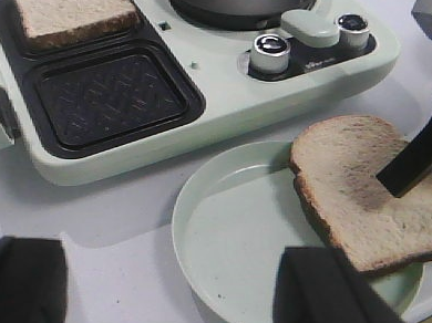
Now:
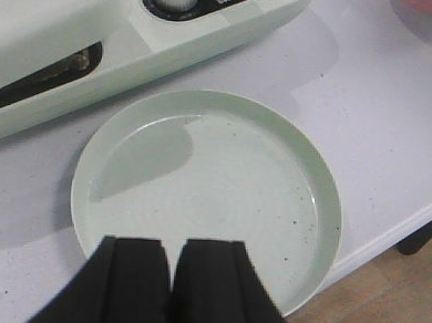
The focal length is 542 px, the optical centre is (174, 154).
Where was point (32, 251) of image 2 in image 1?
[138, 270]
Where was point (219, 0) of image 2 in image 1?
[308, 65]
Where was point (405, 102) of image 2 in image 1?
out of view
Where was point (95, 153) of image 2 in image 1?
[195, 190]
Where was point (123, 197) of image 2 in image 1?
[218, 230]
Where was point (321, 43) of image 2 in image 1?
[403, 107]
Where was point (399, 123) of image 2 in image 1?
out of view
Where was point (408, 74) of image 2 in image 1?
out of view
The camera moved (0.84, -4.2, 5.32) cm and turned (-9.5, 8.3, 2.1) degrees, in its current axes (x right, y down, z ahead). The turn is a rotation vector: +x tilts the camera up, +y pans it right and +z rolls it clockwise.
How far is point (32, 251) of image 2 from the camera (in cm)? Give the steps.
Same point in image 1: (138, 270)
Lens distortion: small
Corrected for the turn = (138, 270) rotated by (9.5, -8.3, -2.1) degrees = (62, 182)
Shift in y = 182 - 251 = -69 px
Pixels from centre = 182 - 154 = 28 px
Depth = (focal length · move down - pixels from centre · move ahead) / shift = (542 · (-4.2) - 28 · 5.32) / (-69) = (-2276.4 - 148.96) / (-69) = -2425.36 / (-69) = 35.2 cm
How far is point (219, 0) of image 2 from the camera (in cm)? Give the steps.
Same point in image 1: (308, 65)
Lens distortion: small
Corrected for the turn = (308, 65) rotated by (9.5, -8.3, -2.1) degrees = (226, -31)
Shift in y = -31 - 0 = -31 px
Pixels from centre = -31 - 154 = -185 px
Depth = (focal length · move down - pixels from centre · move ahead) / shift = (542 · (-4.2) - (-185) · 5.32) / (-31) = (-2276.4 - (-984.2)) / (-31) = -1292.2 / (-31) = 41.7 cm
